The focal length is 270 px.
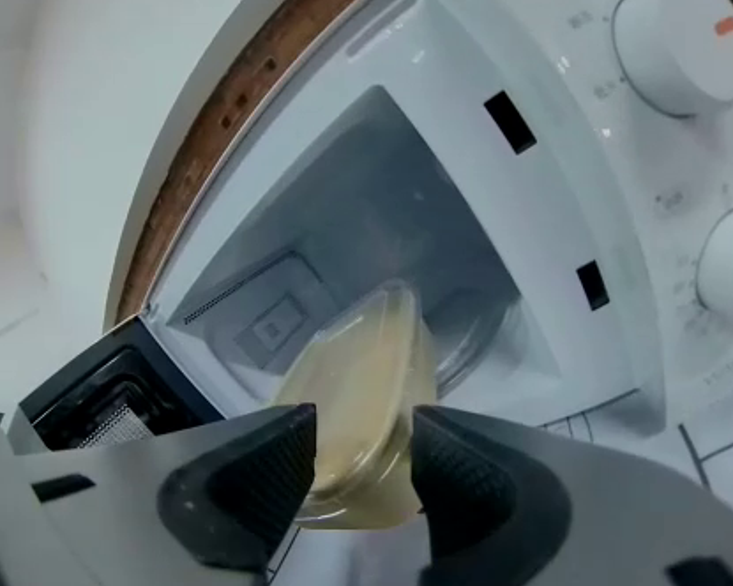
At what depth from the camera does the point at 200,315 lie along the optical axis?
0.862 feet

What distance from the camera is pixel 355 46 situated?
8.3 centimetres

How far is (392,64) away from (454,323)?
0.21 m

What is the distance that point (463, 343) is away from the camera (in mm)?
208

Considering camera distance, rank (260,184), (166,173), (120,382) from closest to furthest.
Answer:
(260,184)
(120,382)
(166,173)

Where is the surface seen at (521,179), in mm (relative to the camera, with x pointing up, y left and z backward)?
(44, -60, -90)

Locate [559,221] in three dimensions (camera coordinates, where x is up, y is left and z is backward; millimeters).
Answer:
(28, -77, -92)

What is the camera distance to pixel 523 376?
0.484 feet

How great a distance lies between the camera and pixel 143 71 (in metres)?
0.41

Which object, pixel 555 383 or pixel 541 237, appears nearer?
pixel 541 237

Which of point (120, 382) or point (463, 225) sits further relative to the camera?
point (463, 225)

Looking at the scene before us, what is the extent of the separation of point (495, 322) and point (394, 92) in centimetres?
17.9

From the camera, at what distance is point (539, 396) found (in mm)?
135

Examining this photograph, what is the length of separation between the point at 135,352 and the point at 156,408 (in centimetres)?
5.9

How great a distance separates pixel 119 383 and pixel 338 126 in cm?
28.6

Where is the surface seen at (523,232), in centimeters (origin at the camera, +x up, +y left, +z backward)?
(2.4, -6.5, -9.9)

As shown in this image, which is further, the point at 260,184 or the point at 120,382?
the point at 120,382

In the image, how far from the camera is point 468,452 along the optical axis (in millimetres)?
74

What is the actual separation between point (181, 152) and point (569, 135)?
36.18 inches

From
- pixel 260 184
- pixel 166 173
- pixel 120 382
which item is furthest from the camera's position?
pixel 166 173

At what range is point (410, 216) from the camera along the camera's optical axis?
37.1 cm

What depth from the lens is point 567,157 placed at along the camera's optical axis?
0.248ft
